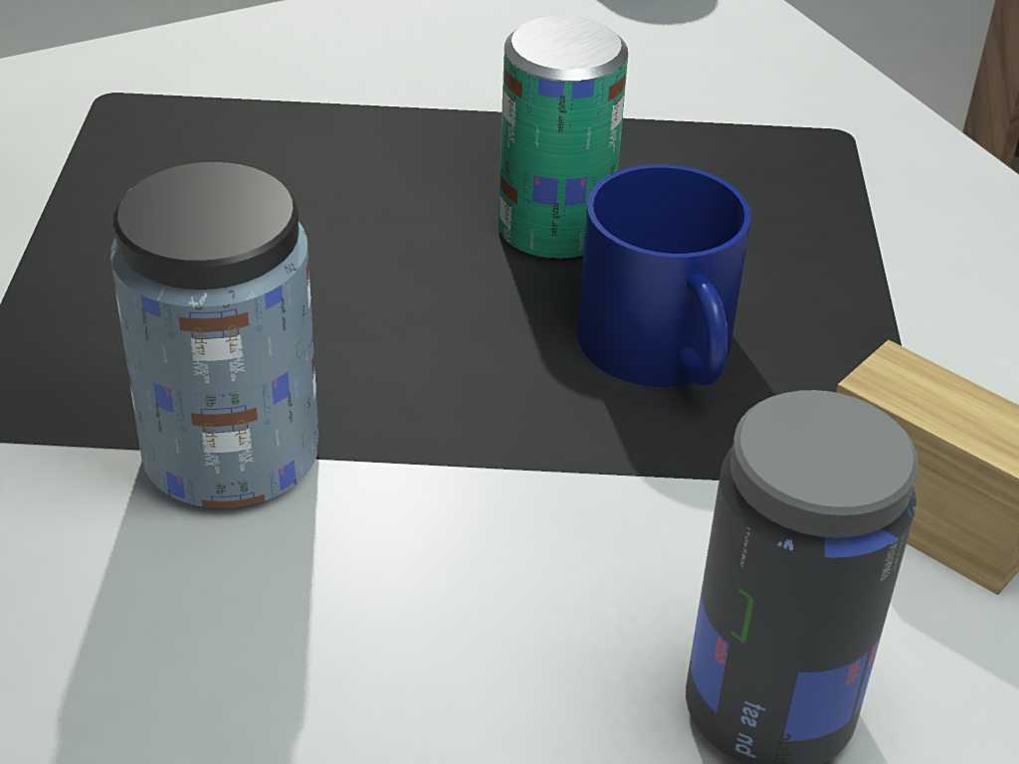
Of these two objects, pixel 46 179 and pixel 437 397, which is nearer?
pixel 437 397

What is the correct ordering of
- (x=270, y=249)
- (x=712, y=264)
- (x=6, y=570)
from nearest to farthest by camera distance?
1. (x=270, y=249)
2. (x=6, y=570)
3. (x=712, y=264)

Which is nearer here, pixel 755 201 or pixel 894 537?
pixel 894 537

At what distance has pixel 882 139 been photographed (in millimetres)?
1029

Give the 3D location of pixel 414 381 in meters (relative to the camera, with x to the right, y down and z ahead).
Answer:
(-0.049, 0.000, 0.834)

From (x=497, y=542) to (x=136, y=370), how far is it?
0.18 metres

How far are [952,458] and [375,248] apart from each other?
35.8cm

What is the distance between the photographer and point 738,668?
62.2 cm

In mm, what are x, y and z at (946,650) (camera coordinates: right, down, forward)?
(191, 117, 709)

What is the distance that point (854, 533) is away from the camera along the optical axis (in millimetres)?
568

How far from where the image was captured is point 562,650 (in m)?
0.70

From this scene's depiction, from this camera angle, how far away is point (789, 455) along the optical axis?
0.58m

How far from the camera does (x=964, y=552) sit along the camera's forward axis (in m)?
0.73

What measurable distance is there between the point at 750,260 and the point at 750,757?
355 millimetres

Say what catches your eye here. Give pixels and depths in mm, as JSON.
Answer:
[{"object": "can", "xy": [557, 130], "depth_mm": 858}, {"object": "mug", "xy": [662, 292], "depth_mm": 798}]

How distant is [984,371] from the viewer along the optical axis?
2.809 ft

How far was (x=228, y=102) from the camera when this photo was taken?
3.398 ft

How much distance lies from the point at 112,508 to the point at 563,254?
0.29 meters
